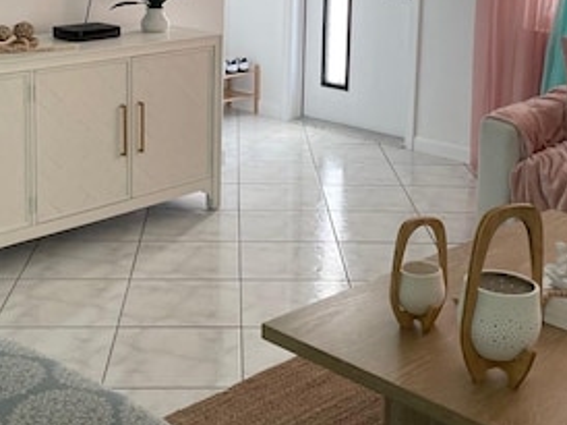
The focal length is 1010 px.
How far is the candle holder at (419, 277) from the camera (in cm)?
229.5
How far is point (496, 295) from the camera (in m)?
2.057
